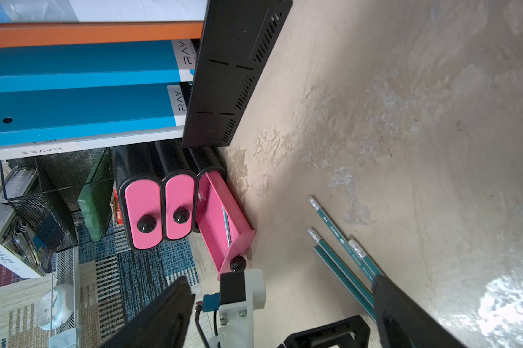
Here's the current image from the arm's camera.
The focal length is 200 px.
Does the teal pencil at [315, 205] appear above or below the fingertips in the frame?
Above.
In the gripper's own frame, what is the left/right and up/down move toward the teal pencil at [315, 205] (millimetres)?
Right by 38 millimetres, down by 45 millimetres.
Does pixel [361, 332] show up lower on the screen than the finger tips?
Yes.
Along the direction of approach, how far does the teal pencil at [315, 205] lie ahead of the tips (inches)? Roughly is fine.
5 inches.
